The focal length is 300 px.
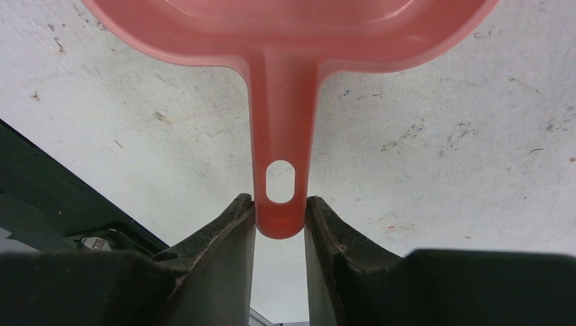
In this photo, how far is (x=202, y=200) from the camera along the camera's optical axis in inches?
9.37

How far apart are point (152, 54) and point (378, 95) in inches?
4.45

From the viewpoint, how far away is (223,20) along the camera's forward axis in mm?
120

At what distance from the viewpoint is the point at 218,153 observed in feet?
0.65

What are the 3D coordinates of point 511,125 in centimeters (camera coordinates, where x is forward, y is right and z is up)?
(17.2, 13.3, 2.2)

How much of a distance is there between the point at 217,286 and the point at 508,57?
16.6cm

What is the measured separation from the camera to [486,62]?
0.14m

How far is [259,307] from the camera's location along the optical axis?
17.03 inches

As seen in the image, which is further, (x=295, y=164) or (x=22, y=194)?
(x=22, y=194)

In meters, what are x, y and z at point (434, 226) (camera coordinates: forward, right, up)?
(0.256, 0.130, -0.056)

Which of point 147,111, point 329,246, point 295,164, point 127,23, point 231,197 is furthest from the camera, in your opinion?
point 231,197

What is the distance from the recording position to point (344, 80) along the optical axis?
15.5 centimetres

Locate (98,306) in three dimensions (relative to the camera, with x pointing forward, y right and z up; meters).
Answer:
(0.030, -0.019, -0.015)

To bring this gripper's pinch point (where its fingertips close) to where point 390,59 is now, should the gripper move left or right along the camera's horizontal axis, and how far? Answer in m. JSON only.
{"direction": "right", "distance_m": 0.039}

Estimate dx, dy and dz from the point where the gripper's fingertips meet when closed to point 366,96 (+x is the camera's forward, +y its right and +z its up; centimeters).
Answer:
(1.2, 4.7, 5.5)

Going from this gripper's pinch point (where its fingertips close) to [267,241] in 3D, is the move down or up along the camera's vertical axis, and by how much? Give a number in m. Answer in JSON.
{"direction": "down", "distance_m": 0.058}

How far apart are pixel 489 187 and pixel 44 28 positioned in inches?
11.30

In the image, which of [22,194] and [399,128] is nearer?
[399,128]

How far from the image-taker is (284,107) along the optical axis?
11.2cm

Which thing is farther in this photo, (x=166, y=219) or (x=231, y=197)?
(x=166, y=219)

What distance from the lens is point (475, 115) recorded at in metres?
0.17

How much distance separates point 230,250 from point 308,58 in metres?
0.07

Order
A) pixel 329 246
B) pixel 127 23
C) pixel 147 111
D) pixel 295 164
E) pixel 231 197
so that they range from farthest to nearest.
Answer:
pixel 231 197
pixel 147 111
pixel 295 164
pixel 127 23
pixel 329 246

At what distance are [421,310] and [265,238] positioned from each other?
0.26m

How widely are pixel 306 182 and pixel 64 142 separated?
0.17 metres

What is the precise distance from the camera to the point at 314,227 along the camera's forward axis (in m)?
0.10

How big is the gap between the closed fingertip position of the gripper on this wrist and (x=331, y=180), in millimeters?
75
